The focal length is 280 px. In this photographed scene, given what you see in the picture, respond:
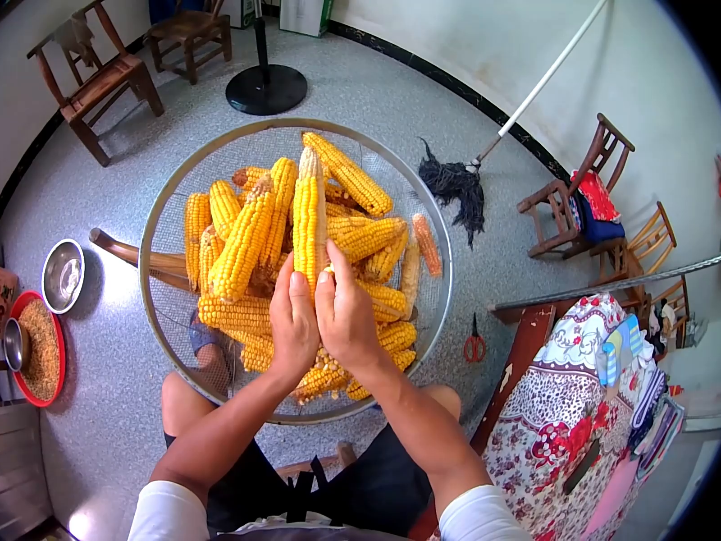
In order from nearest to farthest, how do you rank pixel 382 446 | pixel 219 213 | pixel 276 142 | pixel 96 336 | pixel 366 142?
1. pixel 219 213
2. pixel 382 446
3. pixel 366 142
4. pixel 96 336
5. pixel 276 142

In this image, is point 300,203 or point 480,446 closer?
point 300,203

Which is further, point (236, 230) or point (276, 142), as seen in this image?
point (276, 142)

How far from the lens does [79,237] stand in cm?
65.9

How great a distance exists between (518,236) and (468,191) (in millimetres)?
349

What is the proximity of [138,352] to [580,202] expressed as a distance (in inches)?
67.01

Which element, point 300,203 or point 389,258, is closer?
point 300,203

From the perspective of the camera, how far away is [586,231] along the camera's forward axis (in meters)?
0.841

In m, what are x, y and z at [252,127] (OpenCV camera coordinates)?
(-0.186, -0.257, 0.421)

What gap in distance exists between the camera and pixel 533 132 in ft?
3.958

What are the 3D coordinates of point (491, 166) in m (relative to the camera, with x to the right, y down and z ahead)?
(0.649, -0.501, 1.182)

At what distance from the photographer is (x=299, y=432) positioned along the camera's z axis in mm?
735

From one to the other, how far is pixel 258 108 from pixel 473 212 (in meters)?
1.023

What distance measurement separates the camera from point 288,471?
2.084ft

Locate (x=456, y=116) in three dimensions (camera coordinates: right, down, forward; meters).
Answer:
(0.527, -0.806, 1.243)

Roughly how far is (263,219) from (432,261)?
29.4 cm

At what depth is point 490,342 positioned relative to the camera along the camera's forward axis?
38.44 inches

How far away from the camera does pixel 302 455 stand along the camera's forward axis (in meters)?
0.713

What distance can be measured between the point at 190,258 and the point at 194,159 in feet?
0.556

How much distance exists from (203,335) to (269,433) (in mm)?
362

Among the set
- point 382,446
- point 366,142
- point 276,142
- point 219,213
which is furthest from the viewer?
point 276,142

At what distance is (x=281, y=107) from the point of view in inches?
39.78

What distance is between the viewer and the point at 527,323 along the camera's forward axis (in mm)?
795
